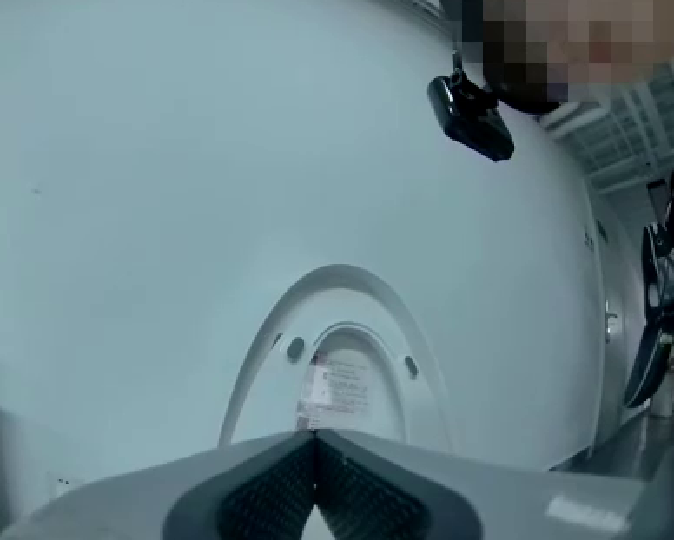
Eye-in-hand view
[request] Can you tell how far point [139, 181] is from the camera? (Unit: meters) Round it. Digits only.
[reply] 0.44
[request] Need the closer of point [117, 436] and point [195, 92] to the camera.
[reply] point [117, 436]
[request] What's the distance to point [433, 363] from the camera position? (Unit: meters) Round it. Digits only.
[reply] 0.49
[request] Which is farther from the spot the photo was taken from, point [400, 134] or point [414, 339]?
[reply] point [400, 134]
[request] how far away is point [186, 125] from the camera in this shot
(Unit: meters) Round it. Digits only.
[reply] 0.51
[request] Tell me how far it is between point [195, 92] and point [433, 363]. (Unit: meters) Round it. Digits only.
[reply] 0.83
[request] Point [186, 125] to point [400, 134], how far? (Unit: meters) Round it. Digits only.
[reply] 0.62
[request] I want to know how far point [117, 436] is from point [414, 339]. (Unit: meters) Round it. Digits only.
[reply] 0.61
